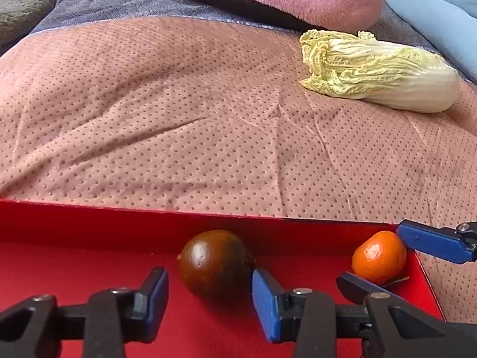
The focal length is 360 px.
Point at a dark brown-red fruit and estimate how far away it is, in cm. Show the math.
Position in the image: (216, 265)
Edge pixels: (178, 264), (253, 264)
Span in pixels = 253 − 178 = 75 px
True span ≈ 3.9 cm
Distance = focal length × true span / span in pixels = 360 × 3.9 / 75 = 18.7 cm
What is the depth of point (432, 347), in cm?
6.1
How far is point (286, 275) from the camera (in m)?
0.208
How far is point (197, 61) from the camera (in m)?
0.347
